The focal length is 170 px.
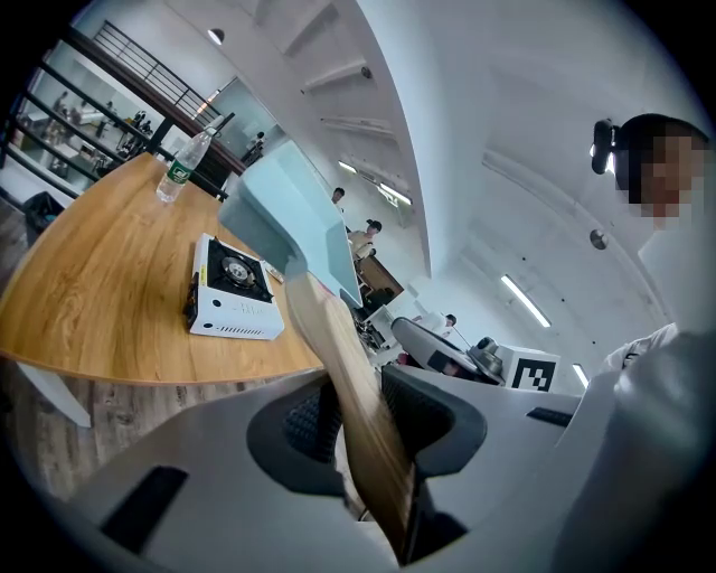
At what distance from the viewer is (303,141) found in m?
4.793

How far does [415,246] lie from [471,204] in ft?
7.351

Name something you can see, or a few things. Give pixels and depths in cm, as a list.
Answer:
- handle [356, 404]: 7.2 cm

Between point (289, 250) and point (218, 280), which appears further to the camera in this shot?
point (218, 280)

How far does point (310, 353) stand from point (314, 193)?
0.579m

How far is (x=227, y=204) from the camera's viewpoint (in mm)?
91

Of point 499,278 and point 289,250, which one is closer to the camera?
point 289,250

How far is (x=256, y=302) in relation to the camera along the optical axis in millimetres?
450

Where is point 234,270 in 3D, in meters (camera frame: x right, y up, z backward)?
(-0.387, 0.047, -0.454)

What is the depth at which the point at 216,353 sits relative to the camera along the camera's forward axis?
1.034 feet

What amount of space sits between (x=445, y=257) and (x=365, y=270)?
242.3 centimetres

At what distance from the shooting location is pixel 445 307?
3823mm

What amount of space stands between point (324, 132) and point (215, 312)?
7.255 metres

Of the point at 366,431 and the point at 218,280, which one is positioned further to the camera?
the point at 218,280

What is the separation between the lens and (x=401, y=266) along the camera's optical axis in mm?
4682

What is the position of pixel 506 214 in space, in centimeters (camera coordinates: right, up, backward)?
(244.7, 118.9, -217.3)

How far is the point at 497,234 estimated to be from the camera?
2.645 metres

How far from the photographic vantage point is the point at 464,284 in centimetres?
376.6
